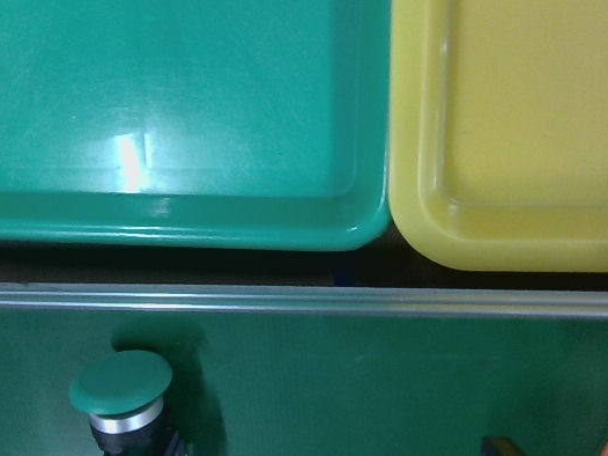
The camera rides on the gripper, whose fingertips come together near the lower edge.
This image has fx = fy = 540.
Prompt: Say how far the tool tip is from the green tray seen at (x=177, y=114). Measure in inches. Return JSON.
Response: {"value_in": 6.9}

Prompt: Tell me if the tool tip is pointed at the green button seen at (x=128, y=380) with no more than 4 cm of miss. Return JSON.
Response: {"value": false}

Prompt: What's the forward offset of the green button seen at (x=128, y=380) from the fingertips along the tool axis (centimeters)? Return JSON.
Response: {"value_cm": 5.8}

